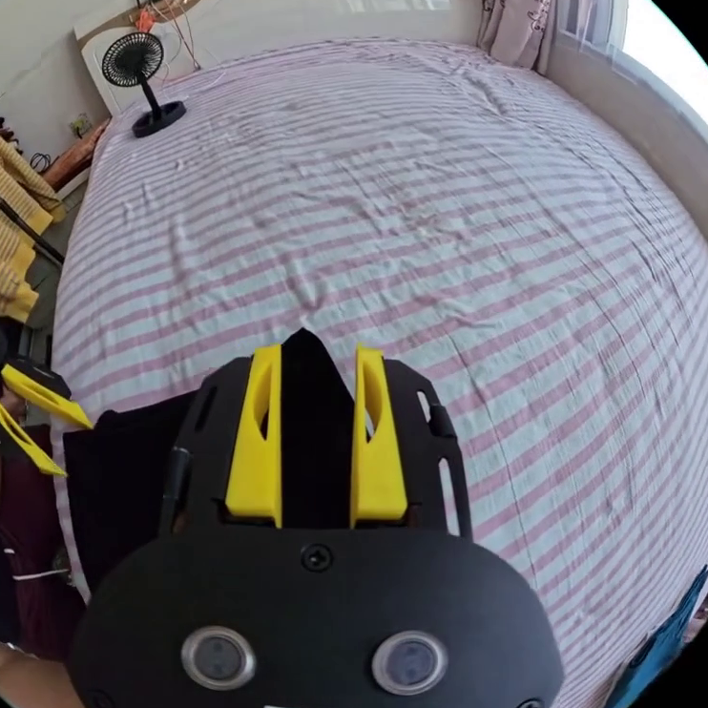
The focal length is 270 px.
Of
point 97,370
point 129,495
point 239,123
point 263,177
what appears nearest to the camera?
point 129,495

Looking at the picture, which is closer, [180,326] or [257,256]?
[180,326]

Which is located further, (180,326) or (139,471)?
(180,326)

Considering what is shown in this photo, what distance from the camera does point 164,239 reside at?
1.406 ft

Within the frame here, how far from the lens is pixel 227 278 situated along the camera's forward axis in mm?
389

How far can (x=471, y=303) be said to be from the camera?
1.238 feet

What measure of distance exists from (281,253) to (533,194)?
22.94 inches

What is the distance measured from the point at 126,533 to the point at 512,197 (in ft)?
2.94

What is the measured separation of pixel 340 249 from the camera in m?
0.41

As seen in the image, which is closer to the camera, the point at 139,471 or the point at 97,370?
the point at 139,471

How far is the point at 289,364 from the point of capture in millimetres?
307

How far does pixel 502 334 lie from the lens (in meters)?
0.36

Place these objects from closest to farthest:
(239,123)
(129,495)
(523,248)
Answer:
(129,495) < (523,248) < (239,123)

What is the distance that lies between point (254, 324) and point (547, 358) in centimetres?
42.9

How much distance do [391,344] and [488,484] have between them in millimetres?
214

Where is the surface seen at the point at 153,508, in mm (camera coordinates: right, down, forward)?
(-242, 193, 240)

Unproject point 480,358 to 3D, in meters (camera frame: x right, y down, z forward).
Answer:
(0.171, 0.005, 0.345)

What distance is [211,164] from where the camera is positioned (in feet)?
1.69

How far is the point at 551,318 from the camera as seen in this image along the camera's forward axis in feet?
1.22

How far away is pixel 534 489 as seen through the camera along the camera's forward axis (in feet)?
0.93

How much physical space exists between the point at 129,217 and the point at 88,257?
142 millimetres

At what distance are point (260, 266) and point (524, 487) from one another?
49.1 cm

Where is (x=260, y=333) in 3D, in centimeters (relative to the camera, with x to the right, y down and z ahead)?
(-12.8, -2.8, 35.2)
